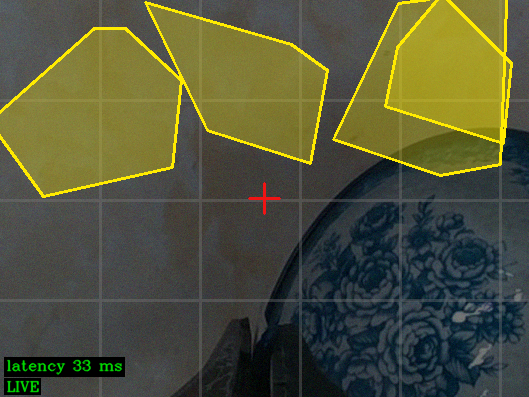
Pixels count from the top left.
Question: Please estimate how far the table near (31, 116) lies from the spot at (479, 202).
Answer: about 14.6 cm

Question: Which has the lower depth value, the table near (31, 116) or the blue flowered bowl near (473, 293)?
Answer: the blue flowered bowl

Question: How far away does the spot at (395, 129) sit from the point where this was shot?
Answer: about 20.8 cm

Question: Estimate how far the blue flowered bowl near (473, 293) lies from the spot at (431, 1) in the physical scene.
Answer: about 11.8 cm

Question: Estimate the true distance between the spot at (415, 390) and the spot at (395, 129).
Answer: about 9.9 cm

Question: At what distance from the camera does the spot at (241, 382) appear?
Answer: about 10.1 cm

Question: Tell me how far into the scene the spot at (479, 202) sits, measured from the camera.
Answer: about 14.4 cm

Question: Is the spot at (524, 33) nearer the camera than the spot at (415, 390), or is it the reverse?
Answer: the spot at (415, 390)

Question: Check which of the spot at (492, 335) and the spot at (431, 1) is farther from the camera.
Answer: the spot at (431, 1)

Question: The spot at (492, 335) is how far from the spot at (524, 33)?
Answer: about 12.5 cm

